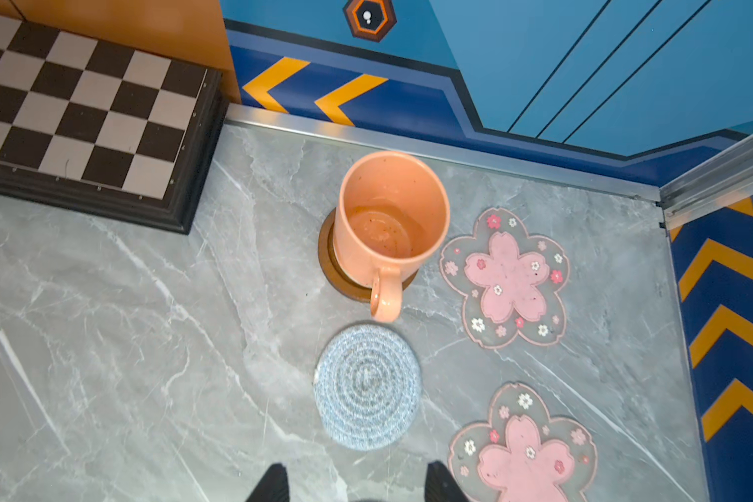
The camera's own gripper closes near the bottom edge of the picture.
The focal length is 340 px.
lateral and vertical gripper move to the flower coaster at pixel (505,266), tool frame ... right: 17.1 centimetres, down: 6.0 centimetres
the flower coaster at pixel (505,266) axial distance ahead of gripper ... 28.3 centimetres
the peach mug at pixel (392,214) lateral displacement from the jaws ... right: 4.0 centimetres
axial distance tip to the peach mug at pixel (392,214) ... 27.4 centimetres
